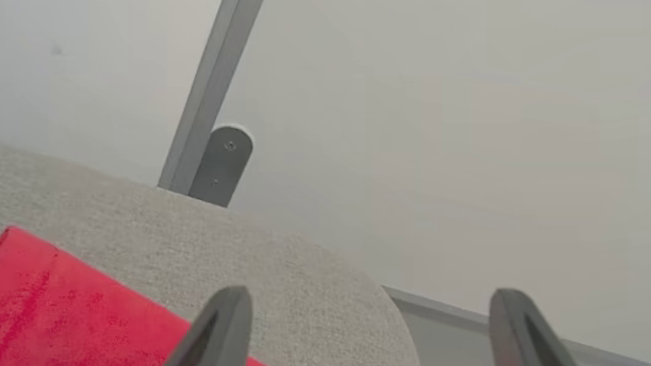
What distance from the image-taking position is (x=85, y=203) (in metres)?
0.348

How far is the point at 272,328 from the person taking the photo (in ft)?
1.120

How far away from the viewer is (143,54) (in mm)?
500

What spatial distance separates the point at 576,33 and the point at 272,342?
17.92 inches

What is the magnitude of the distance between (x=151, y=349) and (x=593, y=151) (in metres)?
0.596

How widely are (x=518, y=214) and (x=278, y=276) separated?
1.533ft

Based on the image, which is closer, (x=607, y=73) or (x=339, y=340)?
(x=339, y=340)

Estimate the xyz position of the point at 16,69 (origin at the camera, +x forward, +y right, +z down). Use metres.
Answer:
(0.491, -0.242, -0.089)

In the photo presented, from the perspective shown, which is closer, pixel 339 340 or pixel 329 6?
pixel 339 340

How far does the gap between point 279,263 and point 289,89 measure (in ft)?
0.905

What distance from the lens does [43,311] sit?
9.16 inches

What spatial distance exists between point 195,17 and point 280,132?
7.59 inches

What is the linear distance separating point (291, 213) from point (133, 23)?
31.2cm

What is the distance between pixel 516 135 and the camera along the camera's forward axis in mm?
676

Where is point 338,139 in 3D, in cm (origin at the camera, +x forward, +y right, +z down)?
(66.6, 1.5, -4.8)

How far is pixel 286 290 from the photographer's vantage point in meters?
0.372

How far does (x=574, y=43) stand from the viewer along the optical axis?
607 mm

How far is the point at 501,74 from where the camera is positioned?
2.055ft

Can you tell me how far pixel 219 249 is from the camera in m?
0.369

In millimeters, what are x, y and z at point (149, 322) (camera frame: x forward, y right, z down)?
(265, -76, 60)
